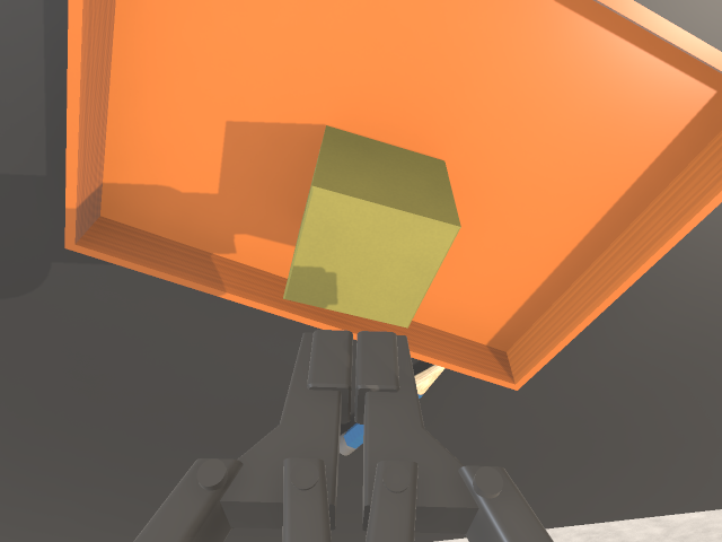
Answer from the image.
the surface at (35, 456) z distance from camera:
26.4 cm
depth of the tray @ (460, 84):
12.3 cm
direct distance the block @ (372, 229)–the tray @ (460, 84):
4.9 cm
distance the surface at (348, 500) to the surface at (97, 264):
20.8 cm
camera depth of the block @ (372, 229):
10.9 cm
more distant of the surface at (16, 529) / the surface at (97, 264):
The surface at (16, 529)
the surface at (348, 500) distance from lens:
28.7 cm
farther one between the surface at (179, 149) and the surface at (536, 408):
The surface at (536, 408)
